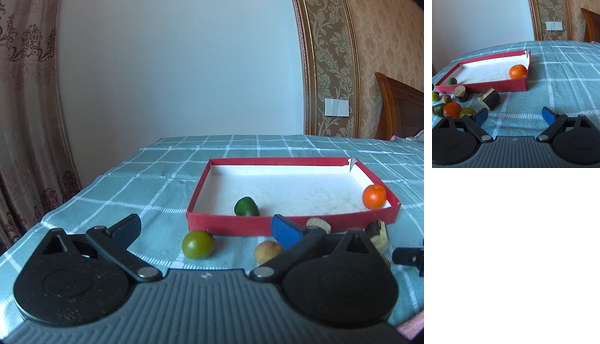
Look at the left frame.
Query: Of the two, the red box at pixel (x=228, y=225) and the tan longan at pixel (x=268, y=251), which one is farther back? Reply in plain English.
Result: In this photo, of the red box at pixel (x=228, y=225) and the tan longan at pixel (x=268, y=251), the more distant one is the red box.
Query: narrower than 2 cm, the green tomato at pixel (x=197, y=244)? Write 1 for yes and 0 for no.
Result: 0
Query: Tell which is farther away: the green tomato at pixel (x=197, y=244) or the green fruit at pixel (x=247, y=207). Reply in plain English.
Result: Looking at the green tomato at pixel (x=197, y=244) and the green fruit at pixel (x=247, y=207), the one further back is the green fruit.
